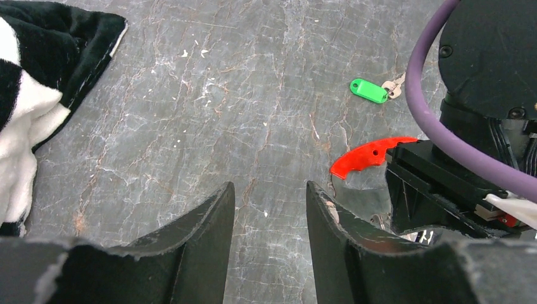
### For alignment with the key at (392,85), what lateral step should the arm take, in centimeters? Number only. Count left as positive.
-15.8

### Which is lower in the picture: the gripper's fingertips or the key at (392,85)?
the gripper's fingertips

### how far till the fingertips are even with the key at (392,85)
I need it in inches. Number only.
8.2

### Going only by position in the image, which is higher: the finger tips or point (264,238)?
the finger tips

